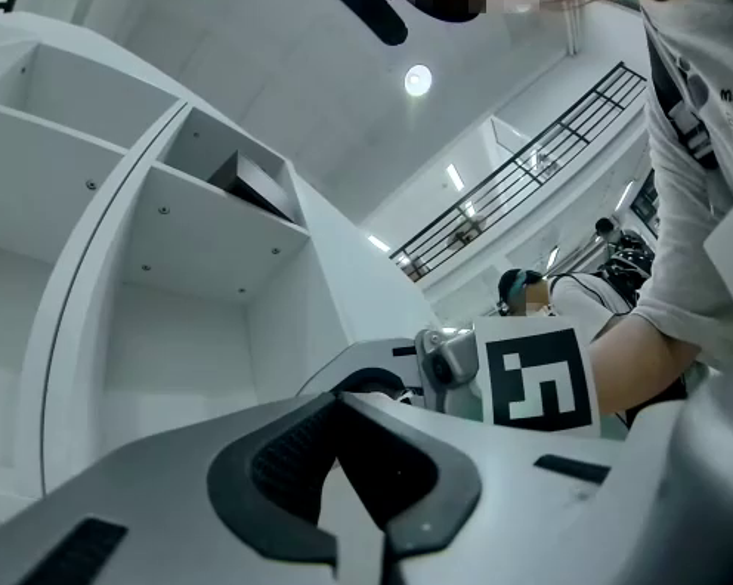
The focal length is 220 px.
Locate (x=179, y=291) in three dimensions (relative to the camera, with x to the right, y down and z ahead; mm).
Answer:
(-350, 1, 336)

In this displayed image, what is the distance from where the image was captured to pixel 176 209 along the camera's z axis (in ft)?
0.74

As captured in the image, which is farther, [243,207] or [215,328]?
[215,328]

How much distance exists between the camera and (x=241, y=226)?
30.4 centimetres

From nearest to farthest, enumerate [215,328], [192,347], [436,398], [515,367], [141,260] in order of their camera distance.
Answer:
1. [515,367]
2. [436,398]
3. [141,260]
4. [192,347]
5. [215,328]

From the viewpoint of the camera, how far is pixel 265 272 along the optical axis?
41.0 cm

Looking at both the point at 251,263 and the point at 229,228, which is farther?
the point at 251,263

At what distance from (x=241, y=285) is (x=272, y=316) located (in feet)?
0.32

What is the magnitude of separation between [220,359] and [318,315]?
22.5 cm

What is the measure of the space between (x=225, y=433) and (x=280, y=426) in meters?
0.02

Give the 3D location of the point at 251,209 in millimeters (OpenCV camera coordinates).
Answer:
(-168, -125, 291)

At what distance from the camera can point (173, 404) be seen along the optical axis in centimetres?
25.5

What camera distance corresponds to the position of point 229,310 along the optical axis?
0.43m

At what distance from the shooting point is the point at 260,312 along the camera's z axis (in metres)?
0.43

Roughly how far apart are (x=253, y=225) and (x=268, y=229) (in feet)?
0.09

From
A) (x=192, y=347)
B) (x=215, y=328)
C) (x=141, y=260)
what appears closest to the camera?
(x=141, y=260)

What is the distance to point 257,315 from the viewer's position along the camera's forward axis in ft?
1.41

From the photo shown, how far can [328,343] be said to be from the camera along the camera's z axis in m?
0.31

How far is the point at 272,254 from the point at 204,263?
0.401ft

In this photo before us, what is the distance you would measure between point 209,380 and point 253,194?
1.073ft

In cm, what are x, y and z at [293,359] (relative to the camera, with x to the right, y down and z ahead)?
(-11.9, 11.2, 34.8)

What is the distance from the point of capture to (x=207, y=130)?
14.70 inches

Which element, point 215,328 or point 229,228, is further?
point 215,328
